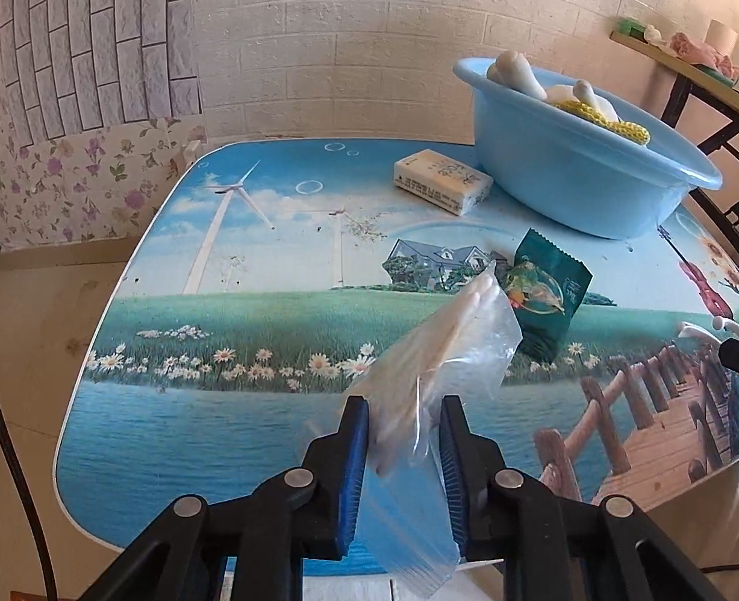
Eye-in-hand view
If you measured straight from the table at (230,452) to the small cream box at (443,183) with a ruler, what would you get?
21.2 cm
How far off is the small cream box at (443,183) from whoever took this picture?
24.7 cm
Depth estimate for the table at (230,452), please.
13.6 cm
